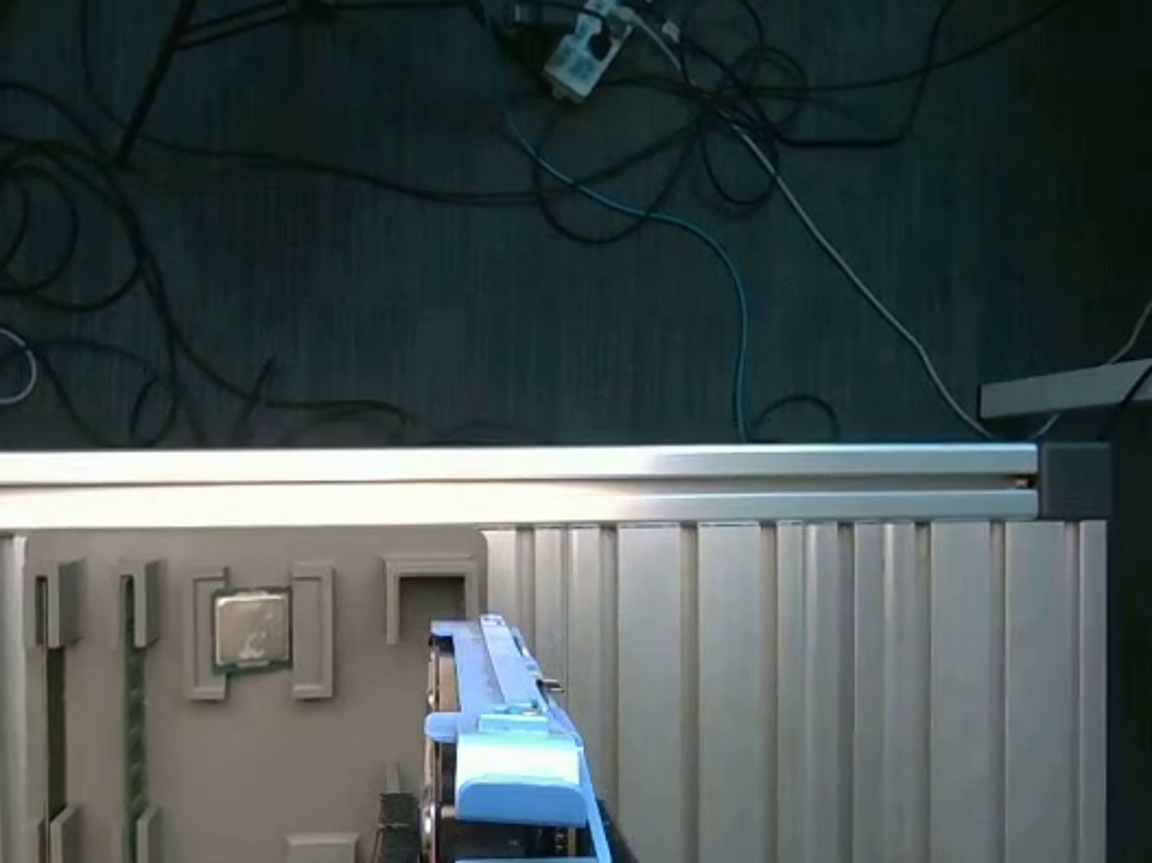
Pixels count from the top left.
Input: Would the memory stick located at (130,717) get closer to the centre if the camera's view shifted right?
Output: no
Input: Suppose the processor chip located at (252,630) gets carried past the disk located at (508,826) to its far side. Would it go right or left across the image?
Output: right
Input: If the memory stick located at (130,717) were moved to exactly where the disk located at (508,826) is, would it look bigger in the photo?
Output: yes
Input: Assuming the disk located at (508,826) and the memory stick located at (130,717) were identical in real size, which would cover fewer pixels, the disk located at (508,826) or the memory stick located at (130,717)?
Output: the memory stick
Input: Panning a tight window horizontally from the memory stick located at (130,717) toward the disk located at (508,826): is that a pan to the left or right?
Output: right
